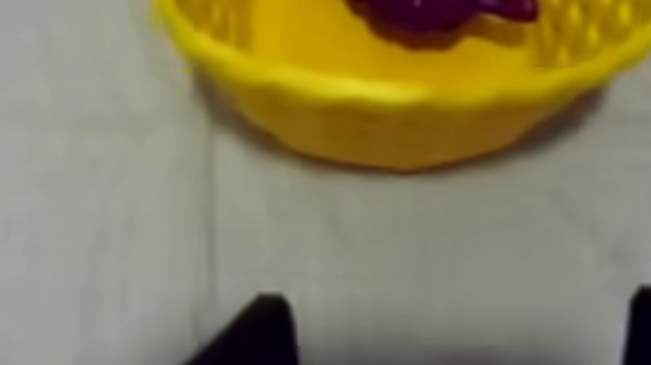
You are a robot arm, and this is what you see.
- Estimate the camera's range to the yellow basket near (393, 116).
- 26 cm
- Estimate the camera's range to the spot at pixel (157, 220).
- 35 cm
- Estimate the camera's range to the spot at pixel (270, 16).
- 38 cm
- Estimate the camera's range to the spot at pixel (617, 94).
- 37 cm
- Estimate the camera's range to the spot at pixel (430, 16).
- 35 cm
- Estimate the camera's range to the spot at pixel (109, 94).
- 37 cm
